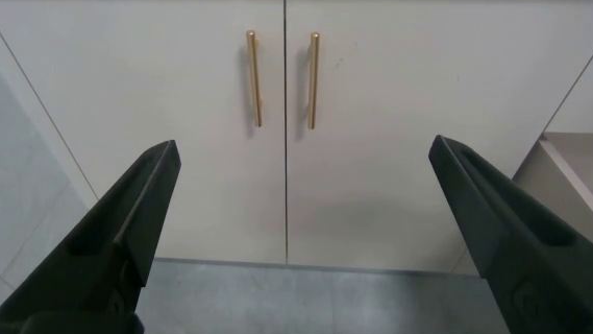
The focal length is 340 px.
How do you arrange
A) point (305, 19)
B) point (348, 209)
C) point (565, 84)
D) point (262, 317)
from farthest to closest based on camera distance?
point (262, 317)
point (348, 209)
point (565, 84)
point (305, 19)

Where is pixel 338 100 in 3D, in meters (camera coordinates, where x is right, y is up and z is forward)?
(0.056, 0.091, 0.477)

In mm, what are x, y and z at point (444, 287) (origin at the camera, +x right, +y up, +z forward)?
(363, -297, 860)

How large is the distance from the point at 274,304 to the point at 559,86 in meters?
0.680

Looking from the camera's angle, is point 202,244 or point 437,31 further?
point 202,244

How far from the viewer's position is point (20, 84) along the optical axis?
0.447 m

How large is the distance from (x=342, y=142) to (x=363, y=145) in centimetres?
3.4

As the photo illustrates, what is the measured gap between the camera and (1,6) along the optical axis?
37.9 centimetres

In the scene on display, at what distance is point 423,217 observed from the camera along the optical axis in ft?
2.188

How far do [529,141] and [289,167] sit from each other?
374 millimetres

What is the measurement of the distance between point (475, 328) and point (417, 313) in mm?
133

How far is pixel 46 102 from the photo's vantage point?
469 millimetres

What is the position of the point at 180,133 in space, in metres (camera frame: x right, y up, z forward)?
(-0.175, 0.051, 0.509)

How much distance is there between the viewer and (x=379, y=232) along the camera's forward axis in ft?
2.293

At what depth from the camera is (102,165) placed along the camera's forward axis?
0.555 m

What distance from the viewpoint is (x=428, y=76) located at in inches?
17.78

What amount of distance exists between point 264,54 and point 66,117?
1.026 ft

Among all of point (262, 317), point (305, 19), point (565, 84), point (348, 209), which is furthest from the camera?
point (262, 317)

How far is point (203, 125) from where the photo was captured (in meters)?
0.500

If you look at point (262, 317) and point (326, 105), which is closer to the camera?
point (326, 105)

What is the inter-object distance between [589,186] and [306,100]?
51.5 cm

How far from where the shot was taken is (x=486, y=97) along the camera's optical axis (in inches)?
18.78
